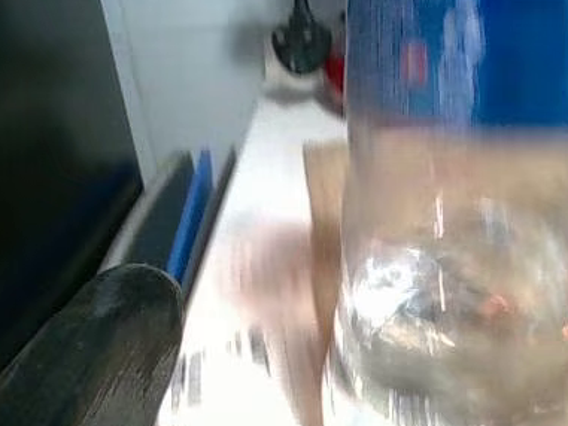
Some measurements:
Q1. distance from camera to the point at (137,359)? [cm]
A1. 8.0 centimetres

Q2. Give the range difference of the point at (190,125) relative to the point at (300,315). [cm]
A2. 41.7 centimetres

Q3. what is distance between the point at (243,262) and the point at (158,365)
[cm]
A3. 18.5 centimetres

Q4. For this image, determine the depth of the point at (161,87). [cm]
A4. 62.9 centimetres

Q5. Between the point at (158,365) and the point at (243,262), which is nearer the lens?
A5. The point at (158,365)

